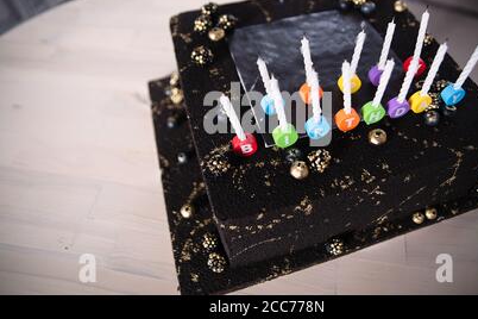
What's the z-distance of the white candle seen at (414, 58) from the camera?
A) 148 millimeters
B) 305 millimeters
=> B
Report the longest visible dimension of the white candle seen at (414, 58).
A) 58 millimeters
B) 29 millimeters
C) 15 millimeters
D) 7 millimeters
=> A
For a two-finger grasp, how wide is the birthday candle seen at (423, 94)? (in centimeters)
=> 0.5 centimeters
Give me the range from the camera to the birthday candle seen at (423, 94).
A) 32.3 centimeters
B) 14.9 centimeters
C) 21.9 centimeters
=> A
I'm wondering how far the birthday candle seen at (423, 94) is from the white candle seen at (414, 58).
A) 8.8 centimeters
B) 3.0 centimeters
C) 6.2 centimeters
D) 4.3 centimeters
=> B
